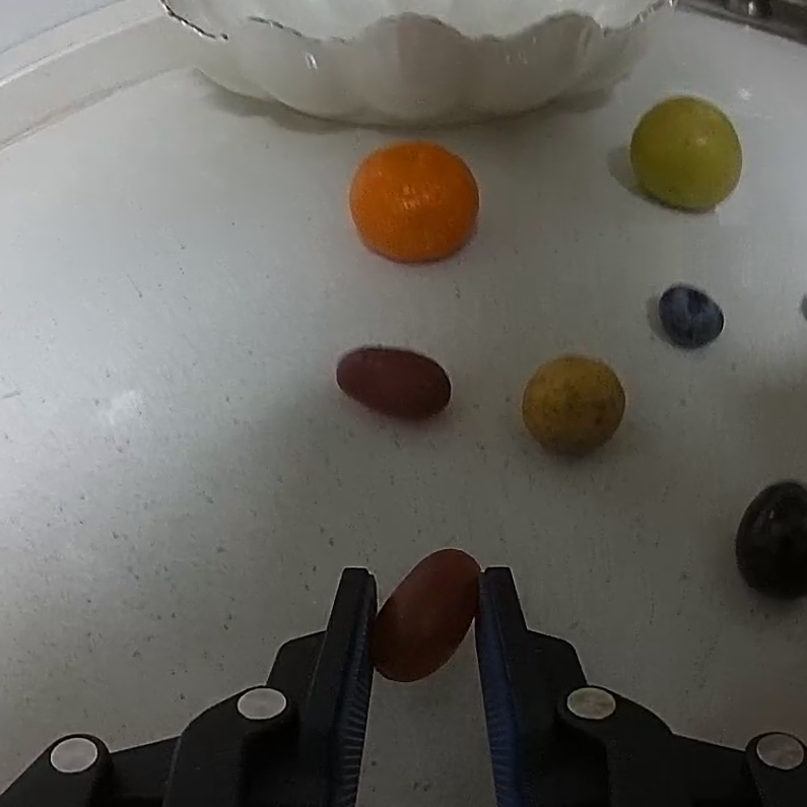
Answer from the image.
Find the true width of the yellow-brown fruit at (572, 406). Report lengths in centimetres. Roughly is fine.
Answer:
3 cm
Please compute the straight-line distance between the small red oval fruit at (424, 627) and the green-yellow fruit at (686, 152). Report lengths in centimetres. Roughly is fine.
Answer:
21 cm
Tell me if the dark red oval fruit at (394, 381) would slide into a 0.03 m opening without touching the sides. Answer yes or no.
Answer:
Yes
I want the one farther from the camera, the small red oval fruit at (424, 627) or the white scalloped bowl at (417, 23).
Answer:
The white scalloped bowl
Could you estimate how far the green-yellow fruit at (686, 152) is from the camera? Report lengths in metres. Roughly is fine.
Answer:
0.21 m
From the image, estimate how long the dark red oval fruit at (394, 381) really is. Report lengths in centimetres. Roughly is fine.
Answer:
3 cm
